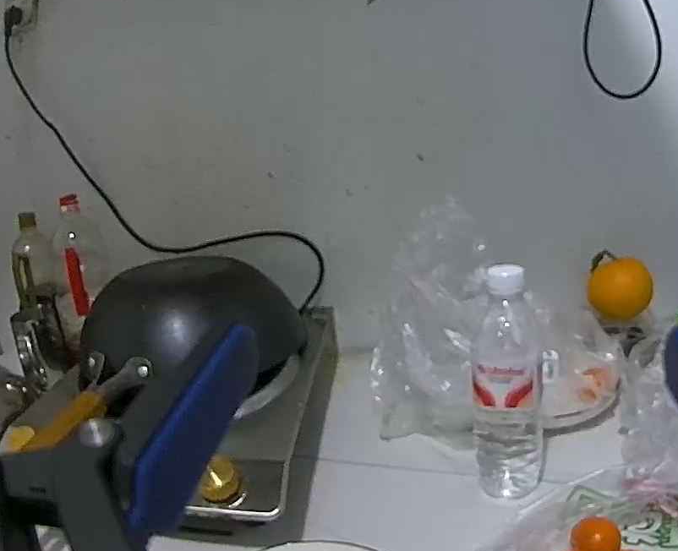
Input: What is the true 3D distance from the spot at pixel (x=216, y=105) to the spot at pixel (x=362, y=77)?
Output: 22.9 centimetres
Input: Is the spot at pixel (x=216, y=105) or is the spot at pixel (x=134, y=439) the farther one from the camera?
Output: The spot at pixel (x=216, y=105)
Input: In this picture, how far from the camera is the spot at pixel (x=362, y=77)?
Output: 70.7 centimetres
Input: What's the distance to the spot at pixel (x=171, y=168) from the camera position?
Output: 79.2 centimetres
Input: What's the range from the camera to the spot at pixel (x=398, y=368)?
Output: 55.5 centimetres
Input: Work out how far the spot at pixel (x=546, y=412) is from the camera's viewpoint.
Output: 51.4 centimetres
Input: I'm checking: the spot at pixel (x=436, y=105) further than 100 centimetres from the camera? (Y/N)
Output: N
